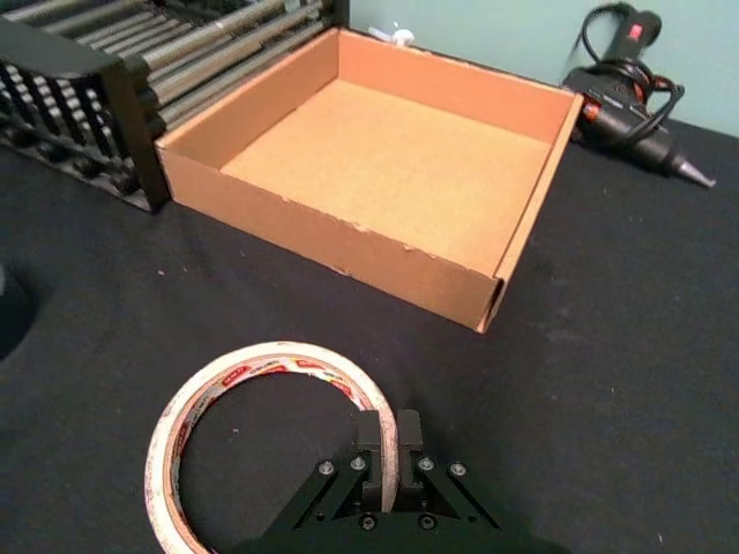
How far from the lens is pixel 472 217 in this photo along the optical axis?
27.8 cm

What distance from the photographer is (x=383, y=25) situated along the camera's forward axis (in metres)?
0.458

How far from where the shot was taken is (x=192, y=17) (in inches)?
16.83

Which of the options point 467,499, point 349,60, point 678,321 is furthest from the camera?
point 349,60

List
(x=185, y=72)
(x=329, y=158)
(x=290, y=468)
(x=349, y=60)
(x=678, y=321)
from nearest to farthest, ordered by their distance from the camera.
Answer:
(x=290, y=468), (x=678, y=321), (x=185, y=72), (x=329, y=158), (x=349, y=60)

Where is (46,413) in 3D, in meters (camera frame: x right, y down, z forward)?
(-0.134, 0.054, 0.186)

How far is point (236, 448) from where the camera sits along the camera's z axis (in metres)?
0.180

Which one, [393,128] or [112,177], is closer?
[112,177]

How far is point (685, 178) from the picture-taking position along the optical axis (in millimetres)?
313

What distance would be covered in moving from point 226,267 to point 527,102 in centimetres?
24.3

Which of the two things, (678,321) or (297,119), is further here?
(297,119)

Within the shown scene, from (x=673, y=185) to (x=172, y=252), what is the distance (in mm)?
329

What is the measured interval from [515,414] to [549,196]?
16.2 centimetres

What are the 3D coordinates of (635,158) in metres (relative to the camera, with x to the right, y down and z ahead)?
(0.187, -0.089, 0.320)

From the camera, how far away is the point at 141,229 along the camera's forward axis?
0.259 meters

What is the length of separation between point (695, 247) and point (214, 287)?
0.920ft

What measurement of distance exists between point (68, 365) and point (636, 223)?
1.055ft

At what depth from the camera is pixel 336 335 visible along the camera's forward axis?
0.218 metres

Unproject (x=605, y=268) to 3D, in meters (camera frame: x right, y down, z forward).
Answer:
(0.132, -0.009, 0.257)

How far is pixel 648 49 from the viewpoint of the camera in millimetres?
362

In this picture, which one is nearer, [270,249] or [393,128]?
[270,249]

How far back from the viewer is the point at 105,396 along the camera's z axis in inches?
7.55

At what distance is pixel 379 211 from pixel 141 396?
16.2 cm
